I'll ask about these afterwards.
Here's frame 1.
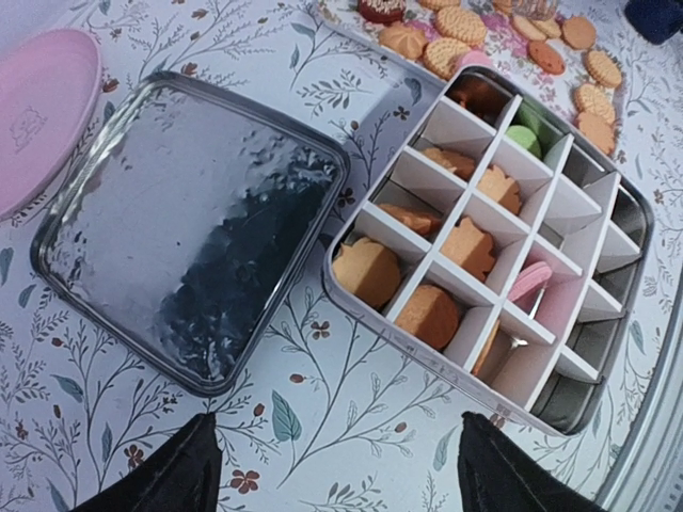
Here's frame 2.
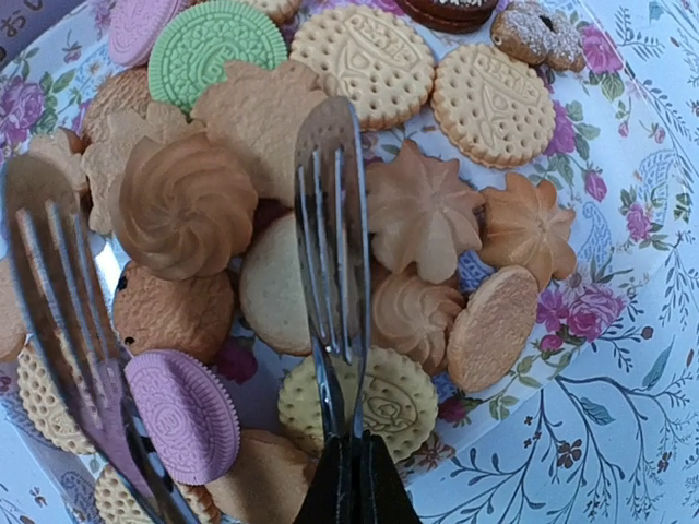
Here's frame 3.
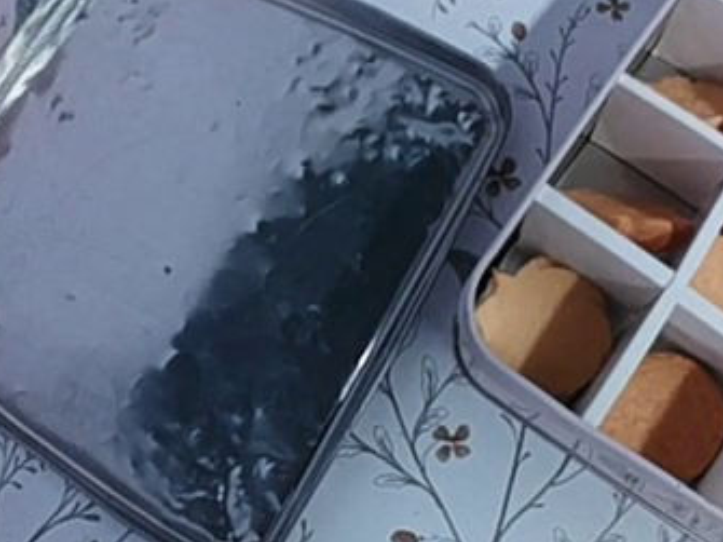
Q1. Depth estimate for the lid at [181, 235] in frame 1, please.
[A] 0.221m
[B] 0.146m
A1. A

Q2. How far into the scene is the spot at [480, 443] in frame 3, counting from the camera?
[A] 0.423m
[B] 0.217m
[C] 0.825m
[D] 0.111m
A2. B

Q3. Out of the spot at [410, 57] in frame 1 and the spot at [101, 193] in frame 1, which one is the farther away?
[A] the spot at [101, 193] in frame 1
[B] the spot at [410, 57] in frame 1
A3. B

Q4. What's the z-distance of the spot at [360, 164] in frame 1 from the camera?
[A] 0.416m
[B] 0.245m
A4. B

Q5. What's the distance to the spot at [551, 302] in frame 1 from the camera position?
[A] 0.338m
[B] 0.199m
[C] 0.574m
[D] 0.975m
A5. B

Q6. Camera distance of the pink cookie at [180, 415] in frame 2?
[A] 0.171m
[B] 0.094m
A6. B

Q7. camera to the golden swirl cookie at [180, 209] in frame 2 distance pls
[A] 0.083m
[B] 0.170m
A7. A

